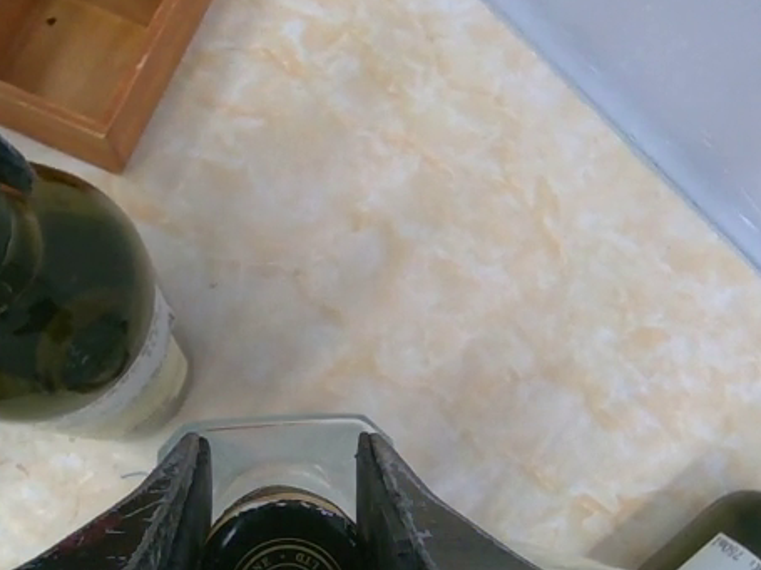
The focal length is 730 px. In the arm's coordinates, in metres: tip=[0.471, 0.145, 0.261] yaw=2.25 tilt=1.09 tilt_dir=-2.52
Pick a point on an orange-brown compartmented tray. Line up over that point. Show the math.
Orange-brown compartmented tray: at (44, 25)
Going straight down, the gripper lands at: (243, 482)
Offset right in the image: about -0.120 m
Offset up in the image: about 0.255 m
Image right, in the arm's axes = (cos(yaw), sin(yaw)) = (cos(2.25), sin(2.25)) = (-0.628, 0.778)
Image up, in the arm's axes = (-sin(yaw), cos(yaw)) = (-0.778, -0.628)
Move = offset right * image right + offset up * image up = -0.120 * (-0.628, 0.778) + 0.255 * (-0.778, -0.628) = (-0.123, -0.254) m
Target = tip + move = (0.471, 0.145) + (-0.123, -0.254) = (0.348, -0.109) m
Length of the move = sqrt((-0.123)^2 + (-0.254)^2) = 0.282 m
Lined up to begin with (within 0.02 m)? 0.282 >= 0.02, so no
